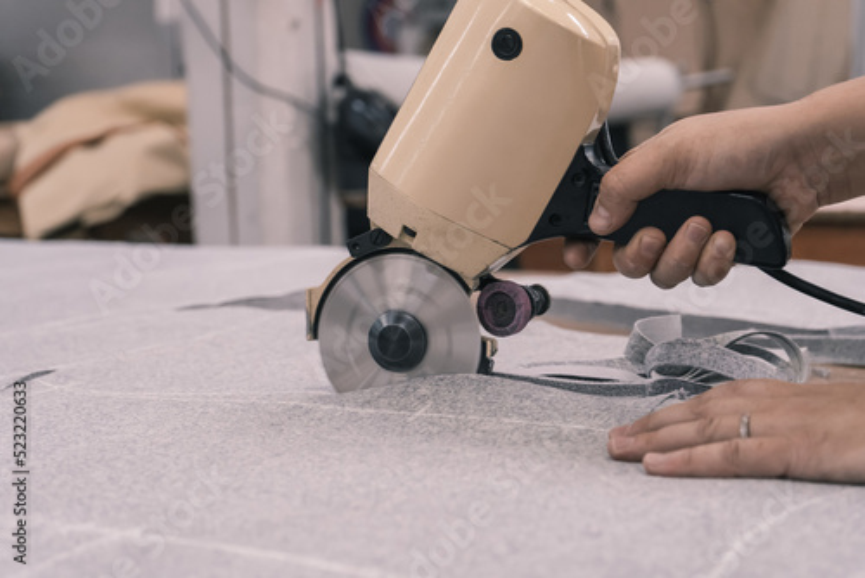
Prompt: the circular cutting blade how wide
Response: 9.8 cm

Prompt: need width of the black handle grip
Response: 4.2 cm

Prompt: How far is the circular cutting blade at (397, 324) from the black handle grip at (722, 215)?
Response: 20.9 cm

